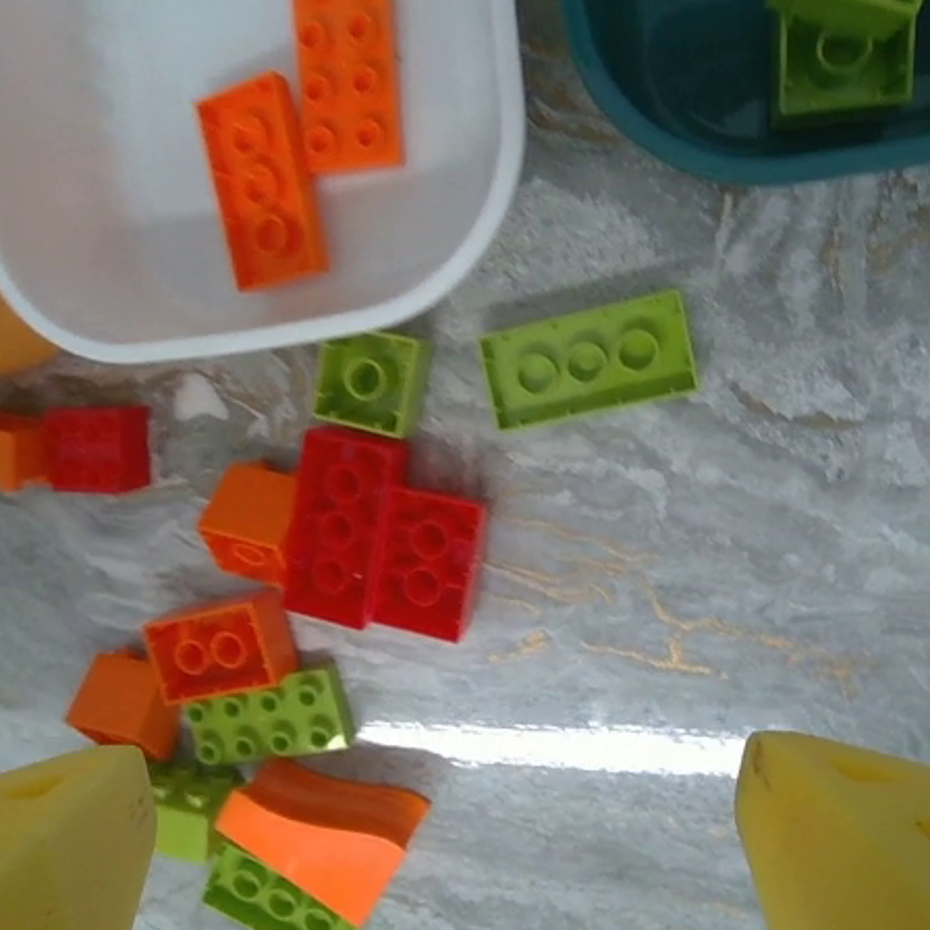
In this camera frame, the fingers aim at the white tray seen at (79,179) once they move up.
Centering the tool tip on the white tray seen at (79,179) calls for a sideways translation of 12 centimetres left.
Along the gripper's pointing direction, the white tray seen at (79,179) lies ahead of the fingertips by 22 centimetres.
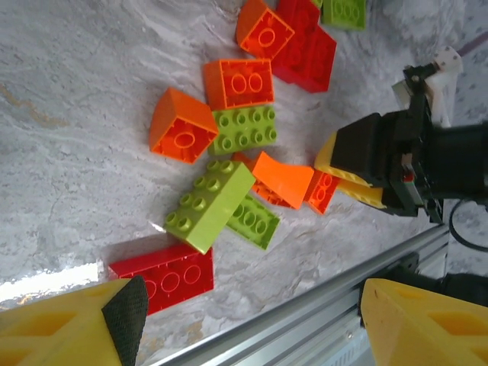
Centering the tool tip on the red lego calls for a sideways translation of 5 centimetres left.
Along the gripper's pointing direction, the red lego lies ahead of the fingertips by 7 centimetres.
